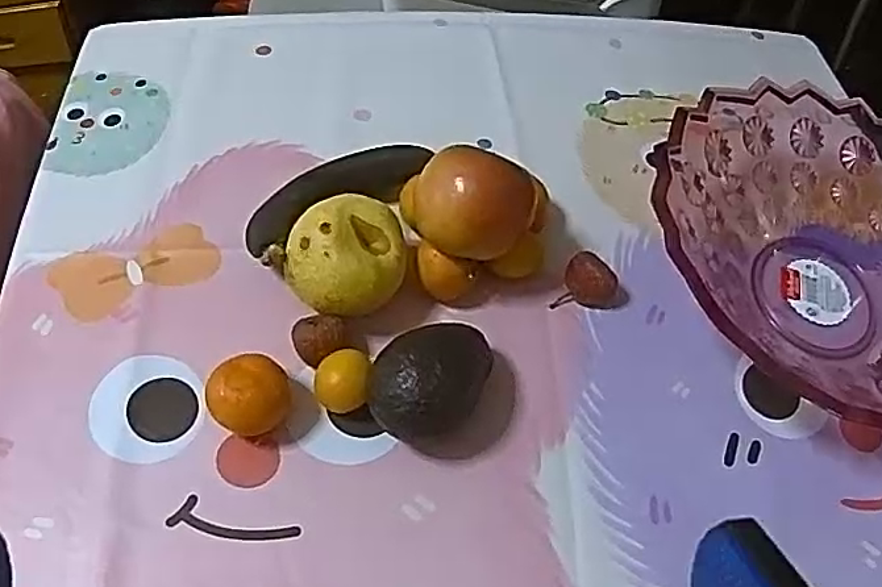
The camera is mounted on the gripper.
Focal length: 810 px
[request] For the mandarin to end up at the dark avocado, does it shift right or left?
[reply] Right
[request] How do I get the mandarin seen at (246,395) to the location of the yellow pear seen at (345,254)? Answer in camera directions: left/right, up/down, forward/back. Measure in centimeters. No need to be exact.
[reply] Right by 5 centimeters, then up by 7 centimeters, then forward by 2 centimeters
[request] If the mandarin were slid to the red-orange apple, which way would it move in the image, down or up?
[reply] Up
[request] Is the mandarin less than 3 centimeters wide from edge to edge? (Y/N)
[reply] N
[request] quick one: in the image, would the dark avocado go down or up to get to the red-orange apple?
[reply] Up
